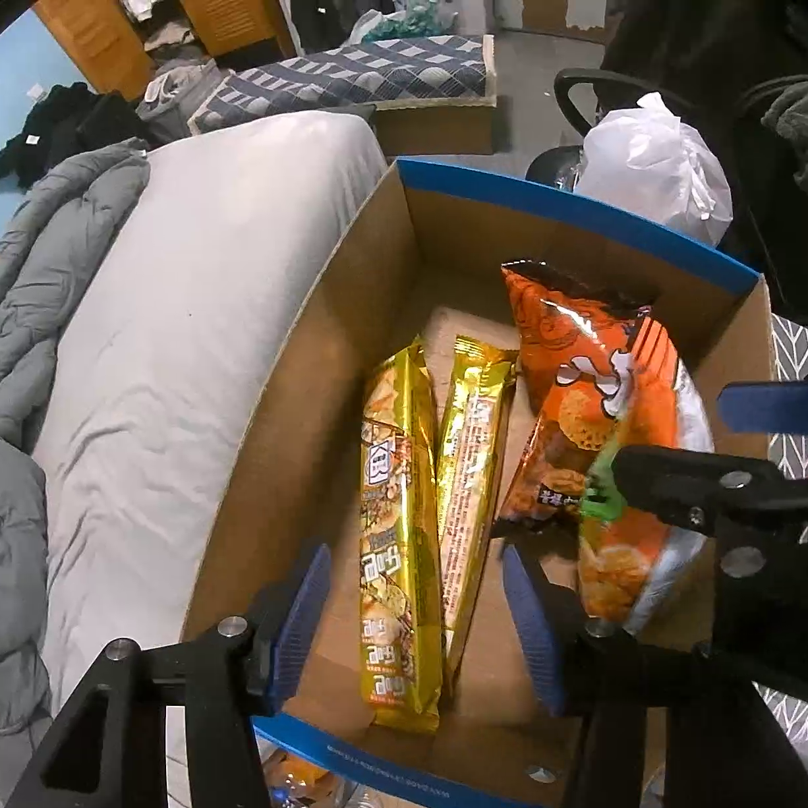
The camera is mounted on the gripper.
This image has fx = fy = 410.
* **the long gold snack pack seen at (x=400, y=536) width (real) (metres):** 0.04
